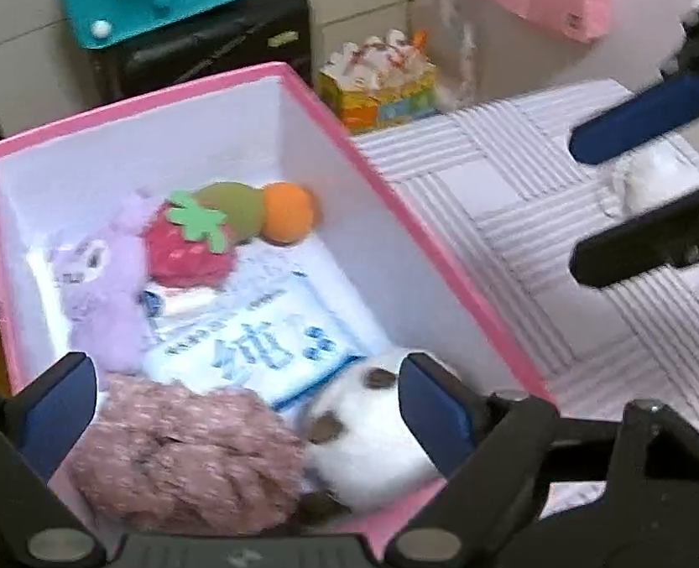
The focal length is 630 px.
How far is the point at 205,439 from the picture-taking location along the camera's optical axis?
29.5 cm

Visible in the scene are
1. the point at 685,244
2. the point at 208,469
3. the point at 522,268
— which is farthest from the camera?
the point at 522,268

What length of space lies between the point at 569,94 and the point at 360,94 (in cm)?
78.5

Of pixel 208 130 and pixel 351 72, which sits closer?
pixel 208 130

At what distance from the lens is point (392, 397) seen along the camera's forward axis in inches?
11.29

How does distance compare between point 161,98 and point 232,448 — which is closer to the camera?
point 232,448

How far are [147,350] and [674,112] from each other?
303mm

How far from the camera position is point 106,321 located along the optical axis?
1.106 feet

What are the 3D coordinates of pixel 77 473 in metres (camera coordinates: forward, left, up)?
(0.273, 0.127, -0.095)

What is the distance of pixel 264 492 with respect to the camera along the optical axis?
299 mm

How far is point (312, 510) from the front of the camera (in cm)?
30.4

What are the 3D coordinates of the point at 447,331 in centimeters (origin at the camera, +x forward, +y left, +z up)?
(31.3, -5.0, -2.4)

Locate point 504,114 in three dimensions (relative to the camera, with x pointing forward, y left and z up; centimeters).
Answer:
(54.9, -14.6, 15.1)

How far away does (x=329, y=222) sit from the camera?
1.348 ft

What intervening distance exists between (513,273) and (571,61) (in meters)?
0.859

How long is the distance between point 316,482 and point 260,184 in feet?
0.769

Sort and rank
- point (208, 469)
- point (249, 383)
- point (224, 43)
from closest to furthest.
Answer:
point (208, 469) → point (249, 383) → point (224, 43)

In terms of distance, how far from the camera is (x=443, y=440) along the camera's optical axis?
13.0 centimetres

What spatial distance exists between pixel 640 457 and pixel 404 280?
0.838 ft

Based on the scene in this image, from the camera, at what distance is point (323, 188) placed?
15.68 inches

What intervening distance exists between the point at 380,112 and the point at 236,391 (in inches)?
45.04

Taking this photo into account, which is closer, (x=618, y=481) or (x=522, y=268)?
(x=618, y=481)

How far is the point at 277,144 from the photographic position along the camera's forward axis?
1.435ft
